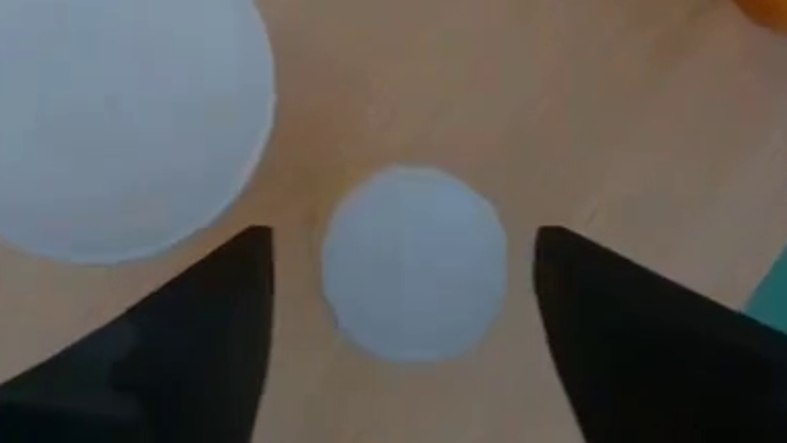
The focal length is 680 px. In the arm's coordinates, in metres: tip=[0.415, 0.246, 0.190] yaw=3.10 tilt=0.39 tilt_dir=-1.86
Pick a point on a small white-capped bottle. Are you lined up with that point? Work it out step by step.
Small white-capped bottle: at (414, 264)
Spot straight below the gripper: (406, 260)
Error right in the picture ≈ -0.003 m
Error up in the picture ≈ 0.003 m
Picture right, in the arm's axes = (cos(yaw), sin(yaw)) = (cos(3.10), sin(3.10)) = (-0.999, 0.042)
Picture up, in the arm's axes = (-sin(yaw), cos(yaw)) = (-0.042, -0.999)
Move = error right * picture right + error up * picture up = -0.003 * (-0.999, 0.042) + 0.003 * (-0.042, -0.999) = (0.003, -0.003) m
New position = tip + move = (0.415, 0.246) + (0.003, -0.003) = (0.418, 0.243) m
Length of the move = sqrt(0.003^2 + (-0.003)^2) = 0.004 m
Lined up (within 0.02 m)? 0.004 < 0.02, so yes
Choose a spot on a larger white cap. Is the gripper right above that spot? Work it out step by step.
Larger white cap: at (88, 78)
Spot straight below the gripper: (406, 260)
Error right in the picture ≈ -0.043 m
Error up in the picture ≈ 0.025 m
Picture right, in the arm's axes = (cos(yaw), sin(yaw)) = (cos(3.10), sin(3.10)) = (-0.999, 0.042)
Picture up, in the arm's axes = (-sin(yaw), cos(yaw)) = (-0.042, -0.999)
Move = error right * picture right + error up * picture up = -0.043 * (-0.999, 0.042) + 0.025 * (-0.042, -0.999) = (0.042, -0.027) m
New position = tip + move = (0.415, 0.246) + (0.042, -0.027) = (0.457, 0.219) m
Length of the move = sqrt(0.042^2 + (-0.027)^2) = 0.050 m
Lined up (within 0.02 m)? 0.050 >= 0.02, so no
